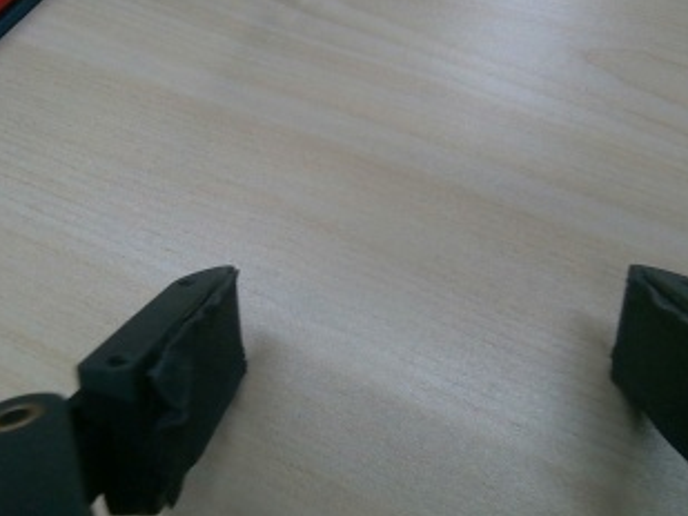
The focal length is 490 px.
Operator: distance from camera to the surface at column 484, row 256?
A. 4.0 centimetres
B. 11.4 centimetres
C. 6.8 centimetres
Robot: B
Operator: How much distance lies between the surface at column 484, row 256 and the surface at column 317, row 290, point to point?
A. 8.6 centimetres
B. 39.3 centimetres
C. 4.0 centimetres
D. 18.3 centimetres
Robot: C
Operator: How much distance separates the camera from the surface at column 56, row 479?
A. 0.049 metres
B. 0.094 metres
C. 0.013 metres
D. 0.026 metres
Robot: A
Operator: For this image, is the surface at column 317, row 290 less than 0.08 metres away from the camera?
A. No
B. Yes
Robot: A
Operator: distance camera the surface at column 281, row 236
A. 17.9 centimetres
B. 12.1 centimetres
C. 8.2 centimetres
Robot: B
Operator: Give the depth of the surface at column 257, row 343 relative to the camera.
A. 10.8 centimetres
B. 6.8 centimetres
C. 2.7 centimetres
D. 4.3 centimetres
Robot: A
